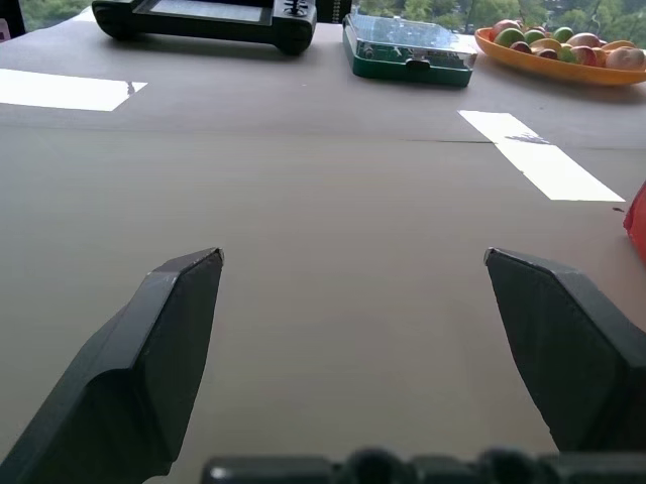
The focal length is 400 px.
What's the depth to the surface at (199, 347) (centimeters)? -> 8.5
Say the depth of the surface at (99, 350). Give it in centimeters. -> 6.2
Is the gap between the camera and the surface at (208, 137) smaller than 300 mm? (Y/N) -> Y
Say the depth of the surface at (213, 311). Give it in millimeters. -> 94
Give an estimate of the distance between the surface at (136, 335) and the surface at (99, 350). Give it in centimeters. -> 0.6
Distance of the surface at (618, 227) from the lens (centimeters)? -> 22.2
